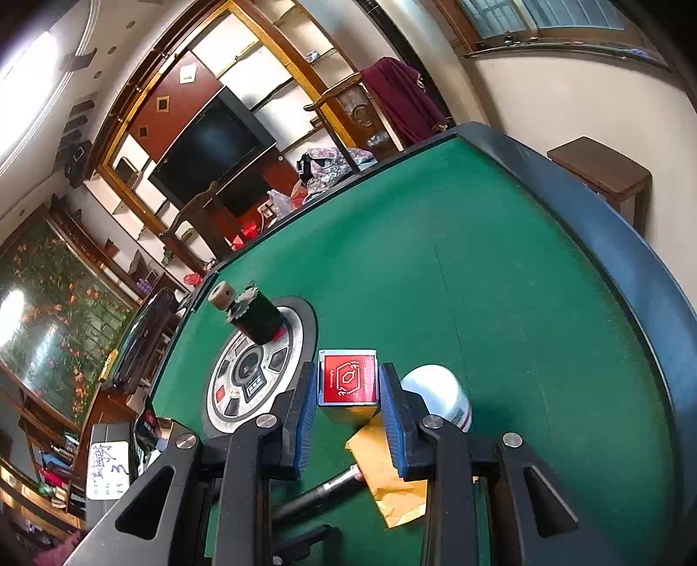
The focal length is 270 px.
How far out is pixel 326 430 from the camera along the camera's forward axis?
220 mm

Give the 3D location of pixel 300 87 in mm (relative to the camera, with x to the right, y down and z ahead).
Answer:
(-343, -1664, 1573)

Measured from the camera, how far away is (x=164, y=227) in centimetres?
246.8

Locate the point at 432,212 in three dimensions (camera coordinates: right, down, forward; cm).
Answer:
(12.0, -12.0, 33.5)

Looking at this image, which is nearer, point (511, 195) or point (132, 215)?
point (511, 195)

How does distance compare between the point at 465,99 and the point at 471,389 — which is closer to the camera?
the point at 471,389

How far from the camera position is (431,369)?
0.454 feet

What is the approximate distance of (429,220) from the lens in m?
0.33

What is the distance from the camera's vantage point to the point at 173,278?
2.90 m

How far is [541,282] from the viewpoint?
182mm

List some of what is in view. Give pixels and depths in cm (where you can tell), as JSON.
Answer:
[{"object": "brown stool", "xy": [601, 170]}, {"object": "bottle", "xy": [440, 394], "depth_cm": 12.6}, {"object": "packet", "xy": [388, 475], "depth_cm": 13.3}]

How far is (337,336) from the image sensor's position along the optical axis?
0.952 ft

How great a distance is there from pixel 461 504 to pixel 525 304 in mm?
189

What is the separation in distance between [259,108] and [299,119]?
36.1cm

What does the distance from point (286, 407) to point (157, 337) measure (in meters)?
2.03

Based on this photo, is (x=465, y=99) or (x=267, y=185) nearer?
(x=465, y=99)

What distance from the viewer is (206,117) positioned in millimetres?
1594

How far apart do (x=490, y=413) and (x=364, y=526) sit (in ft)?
0.40
